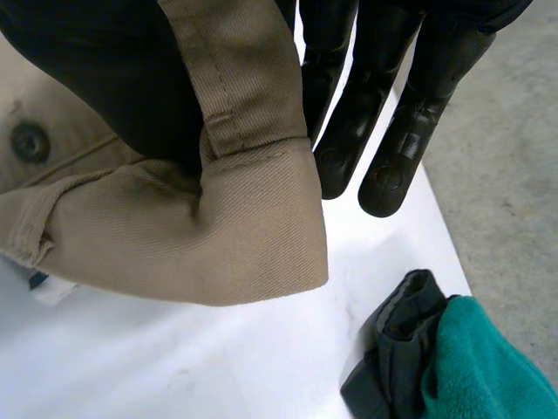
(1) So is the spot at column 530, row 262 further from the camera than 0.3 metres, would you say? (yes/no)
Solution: yes
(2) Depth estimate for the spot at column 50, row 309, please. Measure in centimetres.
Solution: 18.6 centimetres
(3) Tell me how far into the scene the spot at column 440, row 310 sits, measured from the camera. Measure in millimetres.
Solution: 407 millimetres
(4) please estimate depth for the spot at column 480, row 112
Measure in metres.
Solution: 0.579 metres
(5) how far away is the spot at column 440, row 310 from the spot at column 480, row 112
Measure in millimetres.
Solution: 365 millimetres
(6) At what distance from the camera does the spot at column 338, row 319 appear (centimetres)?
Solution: 35.0 centimetres
